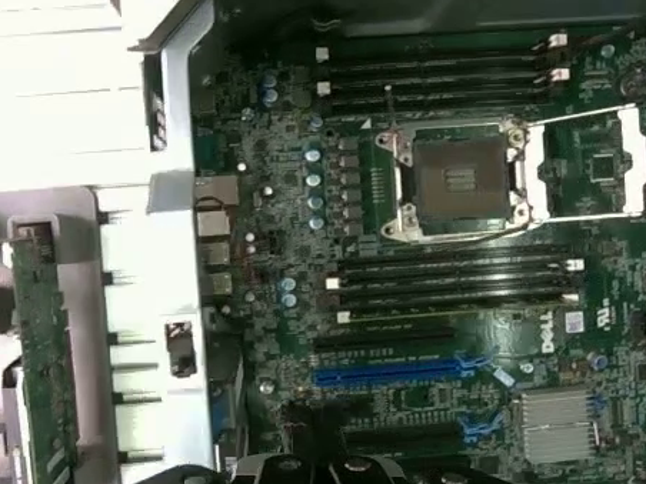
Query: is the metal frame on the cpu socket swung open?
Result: Yes, the frame is flipped open to the right of the socket.
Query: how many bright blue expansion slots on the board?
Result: Just one
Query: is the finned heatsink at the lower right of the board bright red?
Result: No, that finned heatsink is silver-grey, not red.
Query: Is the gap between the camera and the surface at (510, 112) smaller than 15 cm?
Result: nope
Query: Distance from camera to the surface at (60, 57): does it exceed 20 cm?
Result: yep
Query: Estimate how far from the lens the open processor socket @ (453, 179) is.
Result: ~35 cm
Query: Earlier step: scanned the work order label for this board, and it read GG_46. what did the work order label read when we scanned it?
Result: The work order label read GG_46.
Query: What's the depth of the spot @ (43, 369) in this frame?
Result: ~29 cm
